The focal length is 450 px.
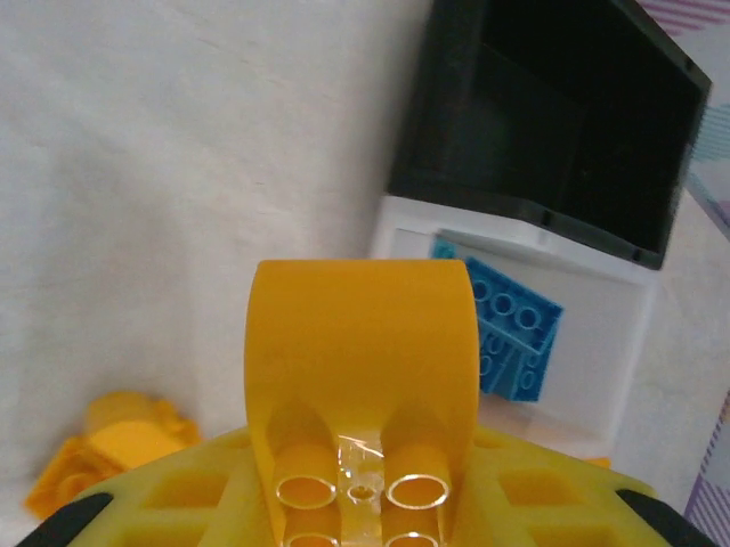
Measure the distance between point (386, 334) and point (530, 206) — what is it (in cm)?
16.1

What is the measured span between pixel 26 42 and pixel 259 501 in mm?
187

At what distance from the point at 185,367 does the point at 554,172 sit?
0.28 meters

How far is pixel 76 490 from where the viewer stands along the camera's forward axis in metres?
0.18

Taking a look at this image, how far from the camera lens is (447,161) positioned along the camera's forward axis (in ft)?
0.70

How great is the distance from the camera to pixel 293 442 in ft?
0.23

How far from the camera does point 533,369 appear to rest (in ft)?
1.02

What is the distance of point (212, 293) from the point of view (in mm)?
214

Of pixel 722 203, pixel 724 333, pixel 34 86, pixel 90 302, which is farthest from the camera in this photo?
pixel 724 333

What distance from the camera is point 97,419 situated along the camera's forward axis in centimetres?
17.8

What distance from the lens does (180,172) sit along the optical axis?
0.649 ft

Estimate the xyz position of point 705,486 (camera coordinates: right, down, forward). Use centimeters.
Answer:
(46.9, 28.6, 60.0)

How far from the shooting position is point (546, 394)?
30.8 centimetres

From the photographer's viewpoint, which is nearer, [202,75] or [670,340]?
[202,75]

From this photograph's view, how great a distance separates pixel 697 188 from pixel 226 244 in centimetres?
47.3

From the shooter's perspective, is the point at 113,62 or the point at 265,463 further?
the point at 113,62

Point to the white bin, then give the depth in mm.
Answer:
(634,331), 280 mm

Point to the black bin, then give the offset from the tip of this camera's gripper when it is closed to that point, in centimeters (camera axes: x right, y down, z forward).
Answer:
(559,114), offset (14.1, -14.9, 22.1)

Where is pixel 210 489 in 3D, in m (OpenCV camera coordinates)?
(-0.023, 0.033, 0.069)
